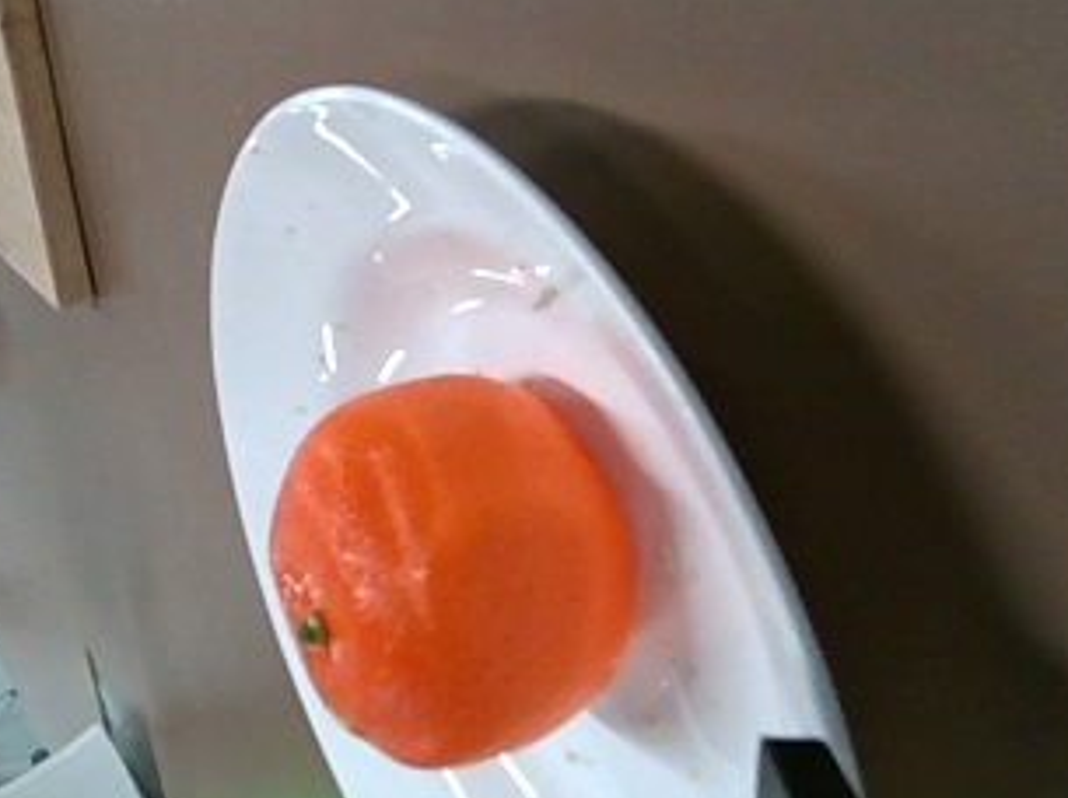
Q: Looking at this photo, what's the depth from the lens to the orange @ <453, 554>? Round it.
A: 23 cm.
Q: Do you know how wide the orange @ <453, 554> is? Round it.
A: Close to 6 cm.
